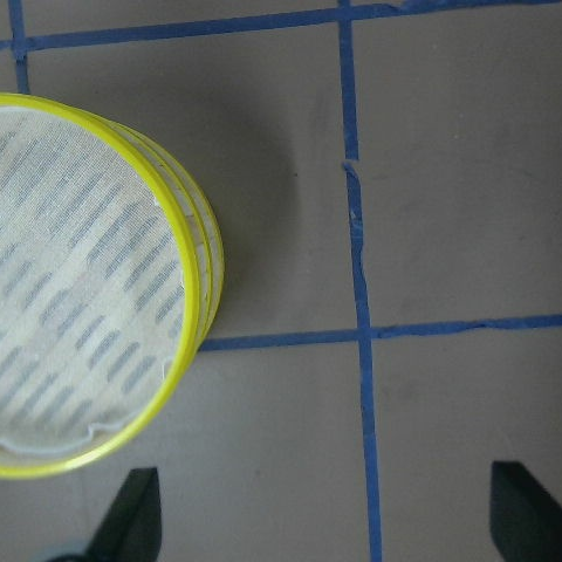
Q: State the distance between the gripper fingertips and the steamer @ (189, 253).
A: Distance is 16.5 cm.
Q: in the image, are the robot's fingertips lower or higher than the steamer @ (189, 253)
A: The robot's fingertips are lower in the image.
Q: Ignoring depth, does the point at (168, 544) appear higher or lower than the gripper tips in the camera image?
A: In the camera image, the point at (168, 544) appears lower than the gripper tips.
